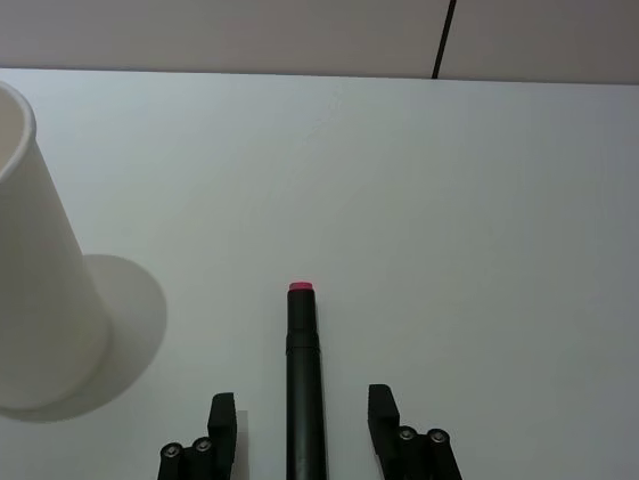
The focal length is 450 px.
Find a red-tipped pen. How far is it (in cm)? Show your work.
Position in the image: (302, 365)
Edge pixels: (286, 390), (322, 390)
Apparent span = 322 - 286 = 36 px
Actual span ~ 1.6 cm
Distance = focal length * actual span / apparent span = 450 * 1.6 / 36 = 20.0 cm
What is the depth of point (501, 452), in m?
0.20
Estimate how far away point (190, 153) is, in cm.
30.8
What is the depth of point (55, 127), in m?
0.33
